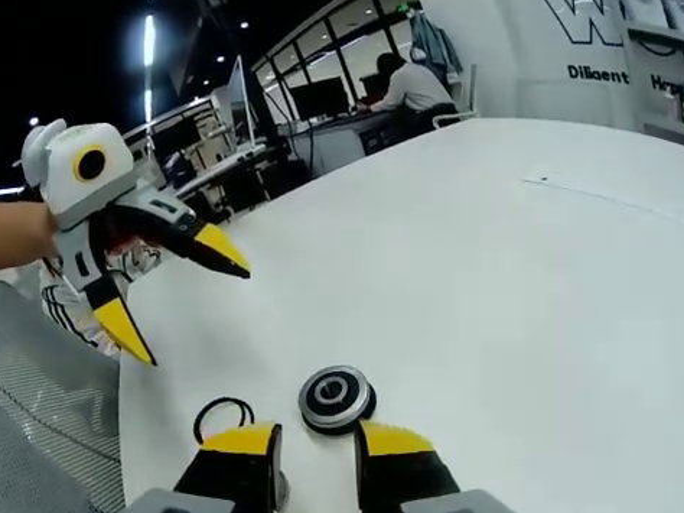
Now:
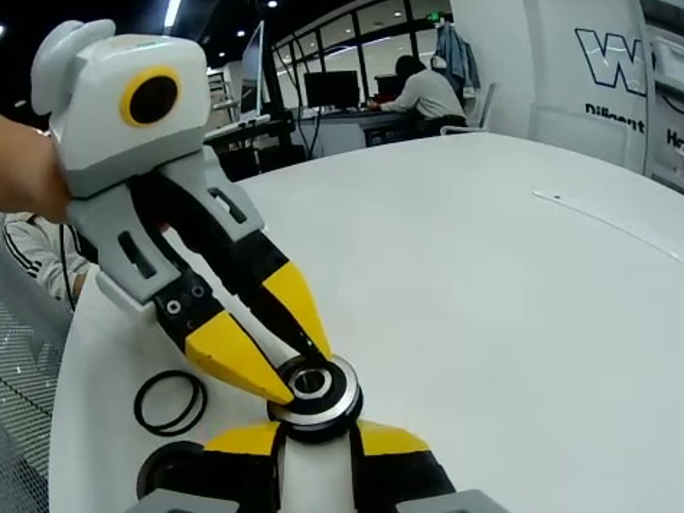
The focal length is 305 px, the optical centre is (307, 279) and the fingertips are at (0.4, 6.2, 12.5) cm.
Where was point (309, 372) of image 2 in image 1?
[330, 382]
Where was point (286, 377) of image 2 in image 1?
[312, 388]
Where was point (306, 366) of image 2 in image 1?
[328, 377]
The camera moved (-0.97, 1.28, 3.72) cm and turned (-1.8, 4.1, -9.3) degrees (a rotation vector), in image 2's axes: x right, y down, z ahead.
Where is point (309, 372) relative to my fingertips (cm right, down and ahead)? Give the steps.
Same point in image 1: (330, 382)
Lens distortion: small
Corrected for the turn = (330, 382) rotated by (1.8, -4.1, 9.3) degrees = (292, 372)
Disparity in x = 292 - 309 = -17 px
Pixels from centre = 292 - 307 = -15 px
Depth = (focal length · move right - pixels from centre · move ahead) / disparity = (305 · (-0.97) - (-15) · 3.72) / (-17) = (-295.85 - (-55.8)) / (-17) = -240.05 / (-17) = 14.1 cm
Right of the camera = (x - centre x) · depth / focal length = (309 - 307) · 14.1 / 305 = 0.1 cm
Down from the camera = (y - centre y) · depth / focal length = (372 - 279) · 14.1 / 305 = 4.3 cm
Offset = (right, down, depth) - fingertips = (0.1, 4.3, 14.1) - (0.4, 6.2, 12.5) = (-0.3, -1.9, 1.6) cm
Between the fingers? no
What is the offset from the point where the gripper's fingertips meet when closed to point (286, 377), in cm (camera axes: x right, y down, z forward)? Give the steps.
Same point in image 1: (312, 388)
Lens distortion: small
Corrected for the turn = (312, 388) rotated by (1.8, -4.1, 9.3) degrees = (274, 375)
Disparity in x = 274 - 286 = -12 px
Pixels from centre = 274 - 307 = -33 px
Depth = (focal length · move right - pixels from centre · move ahead) / disparity = (305 · (-0.97) - (-33) · 3.72) / (-12) = (-295.85 - (-122.76)) / (-12) = -173.09 / (-12) = 14.4 cm
Right of the camera ≈ -1.1 cm
Down from the camera ≈ 4.8 cm
Offset = (right, down, depth) - fingertips = (-1.1, 4.8, 14.4) - (0.4, 6.2, 12.5) = (-1.5, -1.4, 1.9) cm
Between the fingers? no
